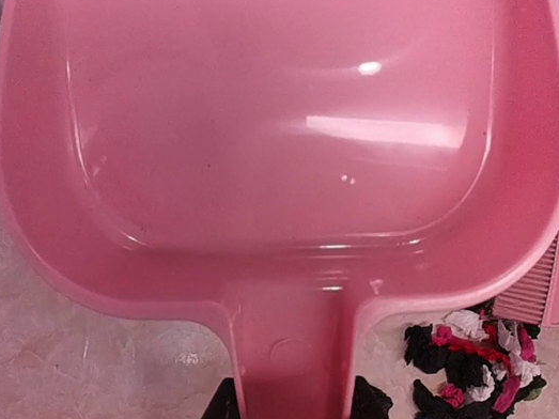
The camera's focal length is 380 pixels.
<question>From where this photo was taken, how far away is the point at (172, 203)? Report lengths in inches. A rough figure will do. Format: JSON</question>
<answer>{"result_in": 4}</answer>
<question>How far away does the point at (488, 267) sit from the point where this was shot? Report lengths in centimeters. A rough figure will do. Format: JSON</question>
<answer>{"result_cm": 7}</answer>
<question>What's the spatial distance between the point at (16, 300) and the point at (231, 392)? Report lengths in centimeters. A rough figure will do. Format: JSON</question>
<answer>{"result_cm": 40}</answer>
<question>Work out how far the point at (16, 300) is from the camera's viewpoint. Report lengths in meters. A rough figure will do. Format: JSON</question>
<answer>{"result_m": 0.35}</answer>
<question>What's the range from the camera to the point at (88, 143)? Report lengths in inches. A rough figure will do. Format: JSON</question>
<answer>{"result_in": 4}</answer>
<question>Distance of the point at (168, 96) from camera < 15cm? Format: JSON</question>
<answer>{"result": true}</answer>
